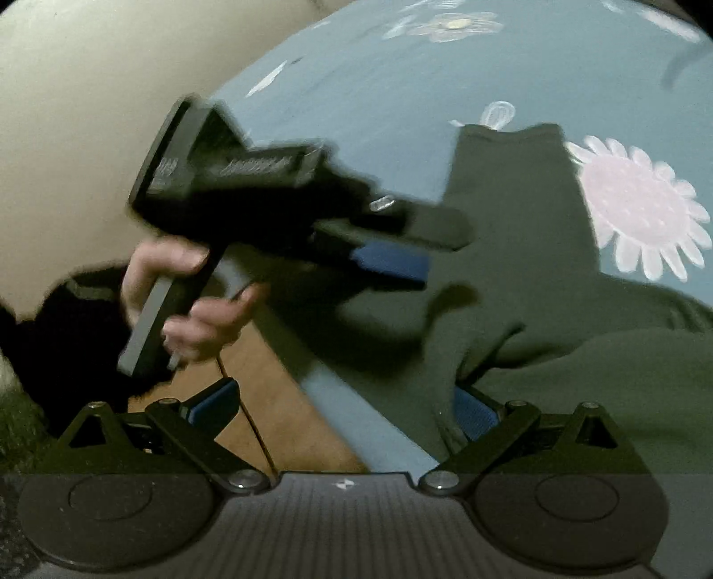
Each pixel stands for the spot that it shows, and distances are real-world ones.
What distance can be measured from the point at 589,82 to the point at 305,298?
1.317ft

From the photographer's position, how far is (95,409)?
0.074 m

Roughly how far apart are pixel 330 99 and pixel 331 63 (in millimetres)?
180

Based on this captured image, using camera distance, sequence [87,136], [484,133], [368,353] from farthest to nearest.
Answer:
[87,136] → [484,133] → [368,353]

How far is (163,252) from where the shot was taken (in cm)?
18.2

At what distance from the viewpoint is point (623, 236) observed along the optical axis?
17.2 cm

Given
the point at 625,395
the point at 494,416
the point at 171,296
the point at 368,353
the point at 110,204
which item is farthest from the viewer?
the point at 110,204

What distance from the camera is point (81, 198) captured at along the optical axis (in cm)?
114.1

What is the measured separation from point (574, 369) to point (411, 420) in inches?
3.96

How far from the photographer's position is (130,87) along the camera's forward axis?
1016mm

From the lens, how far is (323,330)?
24.5 centimetres

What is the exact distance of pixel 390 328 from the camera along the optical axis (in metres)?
0.221

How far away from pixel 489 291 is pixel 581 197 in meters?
0.113

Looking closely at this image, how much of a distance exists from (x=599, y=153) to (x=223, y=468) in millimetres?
327

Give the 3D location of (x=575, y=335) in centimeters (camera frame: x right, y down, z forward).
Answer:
(13.1, 1.6, 16.0)

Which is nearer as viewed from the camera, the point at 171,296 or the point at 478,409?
the point at 478,409

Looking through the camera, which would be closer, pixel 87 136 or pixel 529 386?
pixel 529 386

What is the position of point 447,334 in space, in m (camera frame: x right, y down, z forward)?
(0.061, 0.017, 0.199)

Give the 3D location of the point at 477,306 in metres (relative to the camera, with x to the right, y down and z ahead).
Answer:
(0.081, -0.001, 0.199)

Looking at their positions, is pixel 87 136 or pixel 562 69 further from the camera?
pixel 87 136

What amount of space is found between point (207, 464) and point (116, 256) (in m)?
1.777

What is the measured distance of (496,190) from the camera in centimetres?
23.2

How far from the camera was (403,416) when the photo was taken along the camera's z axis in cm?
19.4
